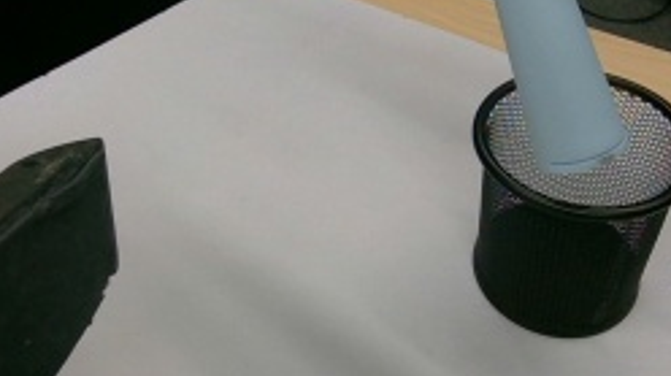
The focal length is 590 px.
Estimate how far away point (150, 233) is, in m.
0.360
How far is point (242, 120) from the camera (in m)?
0.433
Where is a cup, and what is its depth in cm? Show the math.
Pixel: (566, 223)
Edges: (482, 206), (666, 206)
Apparent size = 666 - 482 = 184 px
Real size: about 7.5 cm
Depth = focal length * real size / apparent size = 590 * 7.5 / 184 = 24.0 cm
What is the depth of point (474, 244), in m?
0.312
